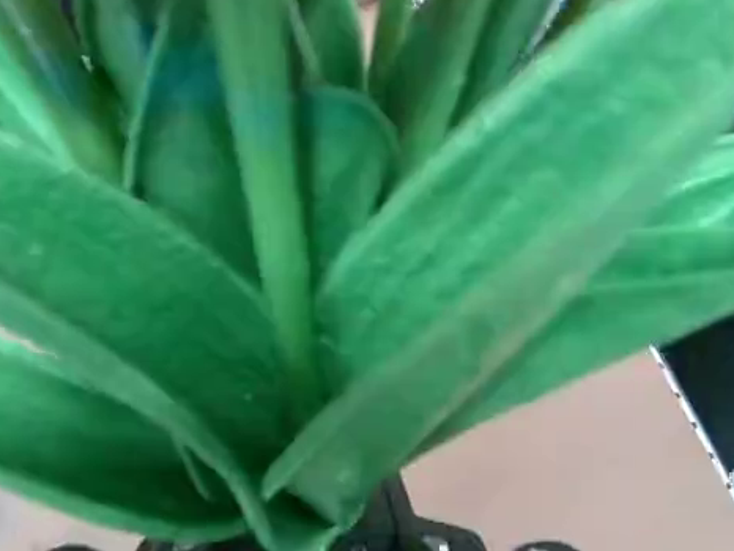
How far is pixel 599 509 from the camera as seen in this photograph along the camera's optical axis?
673 millimetres

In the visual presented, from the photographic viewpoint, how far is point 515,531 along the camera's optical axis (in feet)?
2.148

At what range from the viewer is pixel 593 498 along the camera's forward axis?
2.211 feet

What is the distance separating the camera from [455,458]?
2.161ft

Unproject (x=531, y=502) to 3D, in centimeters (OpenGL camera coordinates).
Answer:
(18.0, -24.9, -66.3)

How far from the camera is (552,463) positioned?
0.674 m

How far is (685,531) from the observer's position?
684mm

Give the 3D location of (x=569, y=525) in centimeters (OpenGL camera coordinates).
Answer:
(22.3, -27.5, -66.5)

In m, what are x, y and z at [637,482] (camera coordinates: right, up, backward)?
(0.306, -0.235, -0.685)

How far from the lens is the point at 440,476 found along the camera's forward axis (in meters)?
0.653

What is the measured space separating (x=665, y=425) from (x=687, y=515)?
10.3 centimetres

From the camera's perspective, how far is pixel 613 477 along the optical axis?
68.2 centimetres

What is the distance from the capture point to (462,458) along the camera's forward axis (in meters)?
0.660
